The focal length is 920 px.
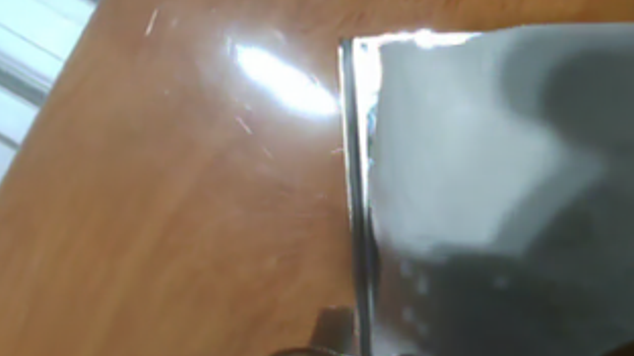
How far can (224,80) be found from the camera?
35.3 centimetres

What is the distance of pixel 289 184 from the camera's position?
0.355 metres

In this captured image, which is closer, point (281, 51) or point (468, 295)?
point (468, 295)

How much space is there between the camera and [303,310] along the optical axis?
1.177 feet

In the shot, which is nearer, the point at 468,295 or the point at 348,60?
the point at 468,295

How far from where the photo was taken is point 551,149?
0.234 metres

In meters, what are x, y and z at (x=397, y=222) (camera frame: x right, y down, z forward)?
(0.023, 0.013, 0.262)

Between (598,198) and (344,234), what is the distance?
0.136 metres

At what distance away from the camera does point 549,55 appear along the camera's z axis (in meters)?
0.234

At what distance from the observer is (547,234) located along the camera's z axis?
236mm

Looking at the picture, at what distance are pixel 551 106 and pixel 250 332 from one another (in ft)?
0.563

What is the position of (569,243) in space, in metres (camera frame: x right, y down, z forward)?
(0.066, 0.017, 0.236)

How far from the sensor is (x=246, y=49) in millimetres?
352

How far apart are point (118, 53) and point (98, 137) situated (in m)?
0.033

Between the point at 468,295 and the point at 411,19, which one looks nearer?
the point at 468,295

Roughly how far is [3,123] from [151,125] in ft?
0.185

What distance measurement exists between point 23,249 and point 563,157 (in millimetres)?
221

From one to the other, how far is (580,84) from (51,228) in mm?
218

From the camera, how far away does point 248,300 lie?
36.0 cm

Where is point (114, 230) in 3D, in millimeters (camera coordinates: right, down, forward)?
(-77, 20, 362)

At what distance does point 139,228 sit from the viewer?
0.361 meters
